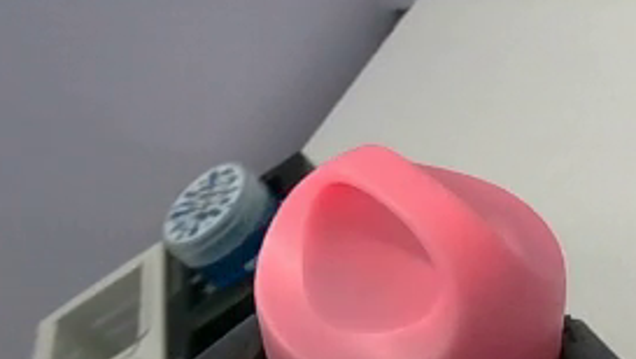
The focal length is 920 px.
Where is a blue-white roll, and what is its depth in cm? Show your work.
Position in the image: (217, 220)
Endpoints: (184, 265), (264, 184)
Apparent size = √((264 − 184)² + (265 − 184)²) = 114 px
Real size ≈ 6.4 cm
Distance from the camera = focal length × real size / apparent size = 920 × 6.4 / 114 = 51.6 cm
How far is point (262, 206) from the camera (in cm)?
51.9
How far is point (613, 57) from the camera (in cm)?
69.7
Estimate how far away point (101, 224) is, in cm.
76.2
